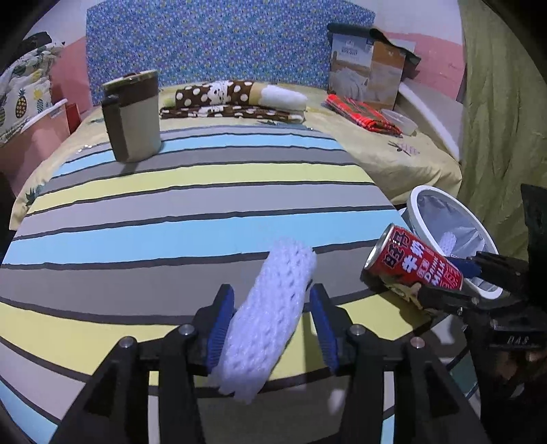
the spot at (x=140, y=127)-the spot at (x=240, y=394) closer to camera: the spot at (x=240, y=394)
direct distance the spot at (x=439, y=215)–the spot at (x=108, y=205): 0.56 m
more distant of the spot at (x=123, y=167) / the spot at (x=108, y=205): the spot at (x=123, y=167)
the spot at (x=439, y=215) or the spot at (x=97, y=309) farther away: the spot at (x=439, y=215)
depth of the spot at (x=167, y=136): 0.32 m
